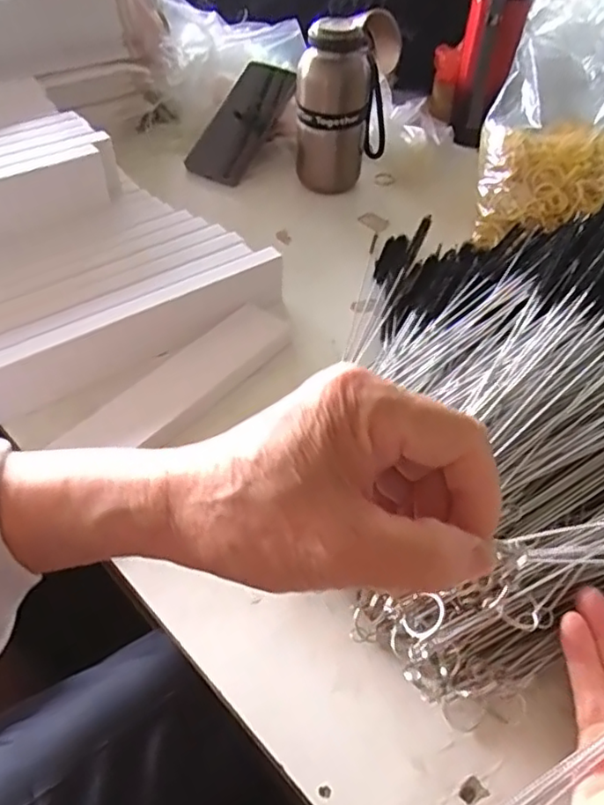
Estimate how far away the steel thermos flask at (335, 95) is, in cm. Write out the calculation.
Edges: (337, 18), (340, 193)
Physical size: about 19.2 cm
Size in pixels = sqrt((340 - 337)^2 + (193 - 18)^2) = 175 px
Focal length: about 610 px
Distance from the camera = focal length * physical size / size in pixels = 610 * 19.2 / 175 = 66.9 cm
